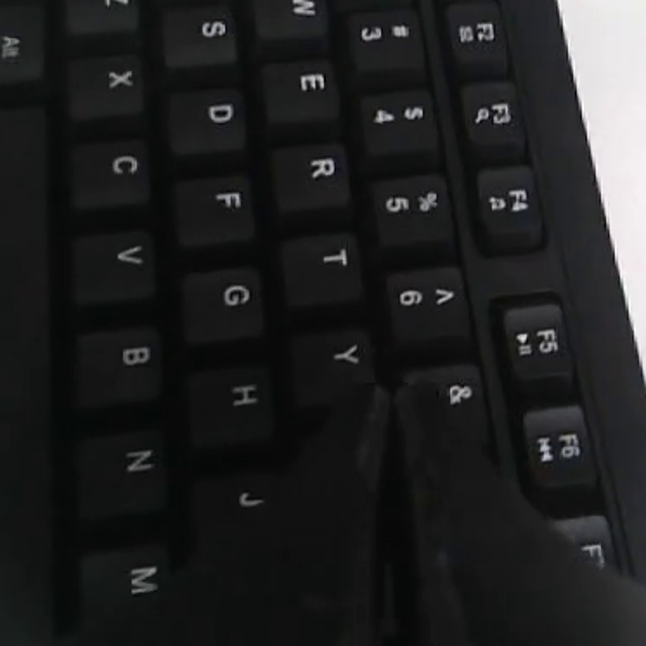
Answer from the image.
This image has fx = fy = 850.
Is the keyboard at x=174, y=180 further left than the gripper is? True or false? true
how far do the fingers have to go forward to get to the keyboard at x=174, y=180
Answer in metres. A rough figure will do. roughly 0.06 m
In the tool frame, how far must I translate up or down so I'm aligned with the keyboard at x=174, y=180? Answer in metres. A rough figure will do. up 0.03 m
